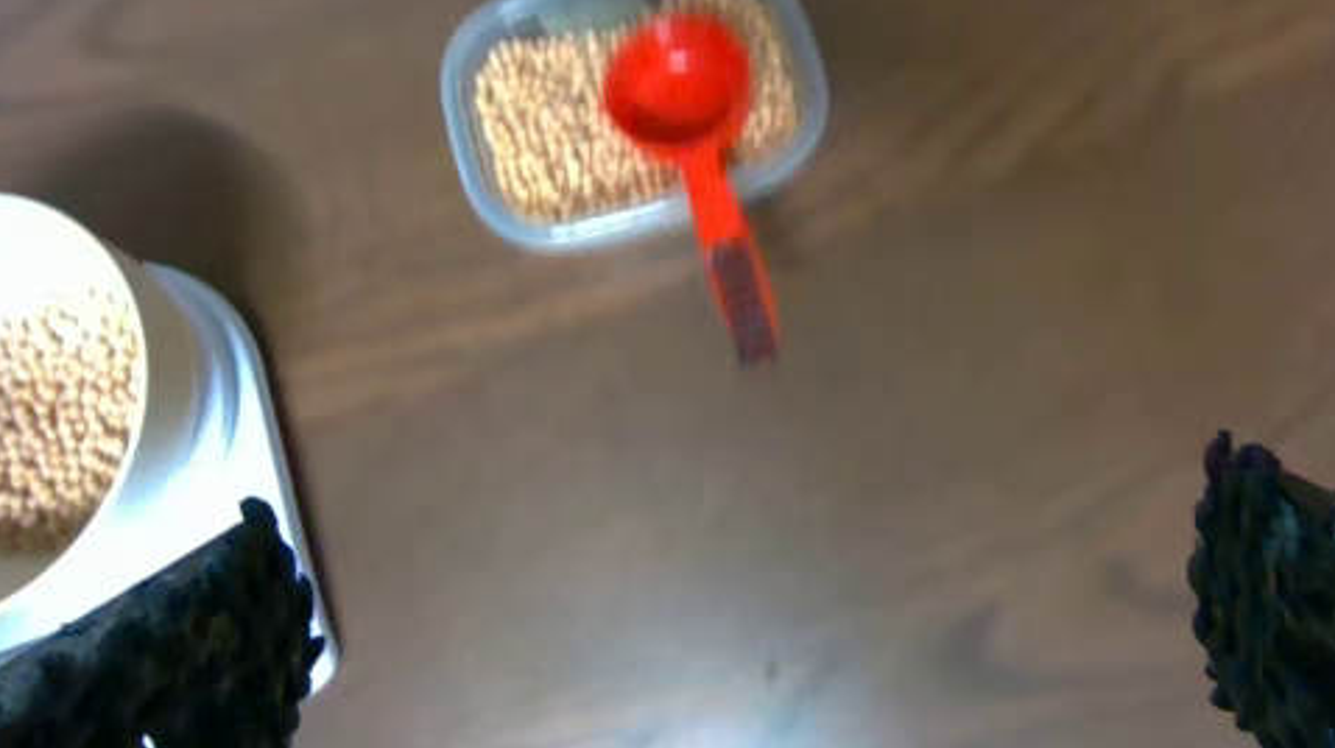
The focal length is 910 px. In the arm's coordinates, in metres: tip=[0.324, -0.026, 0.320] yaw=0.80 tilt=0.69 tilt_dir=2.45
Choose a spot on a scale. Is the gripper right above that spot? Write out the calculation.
Scale: at (188, 503)
Spot straight below the gripper: (766, 507)
Offset right in the picture ~ -0.257 m
Offset up in the picture ~ -0.002 m
Picture right, in the arm's axes = (cos(yaw), sin(yaw)) = (cos(0.80), sin(0.80)) = (0.697, 0.717)
Picture up, in the arm's axes = (-sin(yaw), cos(yaw)) = (-0.717, 0.697)
Move = offset right * picture right + offset up * picture up = -0.257 * (0.697, 0.717) + (-0.002) * (-0.717, 0.697) = (-0.178, -0.186) m
Target = tip + move = (0.324, -0.026) + (-0.178, -0.186) = (0.146, -0.212) m
Length of the move = sqrt((-0.178)**2 + (-0.186)**2) = 0.257 m
Lined up (within 0.02 m)? 0.257 >= 0.02, so no
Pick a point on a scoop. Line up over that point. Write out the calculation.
Scoop: at (680, 68)
Spot straight below the gripper: (766, 507)
Offset right in the picture ~ -0.037 m
Offset up in the picture ~ 0.187 m
Picture right, in the arm's axes = (cos(yaw), sin(yaw)) = (cos(0.80), sin(0.80)) = (0.697, 0.717)
Picture up, in the arm's axes = (-sin(yaw), cos(yaw)) = (-0.717, 0.697)
Move = offset right * picture right + offset up * picture up = -0.037 * (0.697, 0.717) + 0.187 * (-0.717, 0.697) = (-0.160, 0.104) m
Target = tip + move = (0.324, -0.026) + (-0.160, 0.104) = (0.164, 0.078) m
Length of the move = sqrt((-0.160)**2 + 0.104**2) = 0.191 m
Lined up before the move (within 0.02 m)? 0.191 >= 0.02, so no
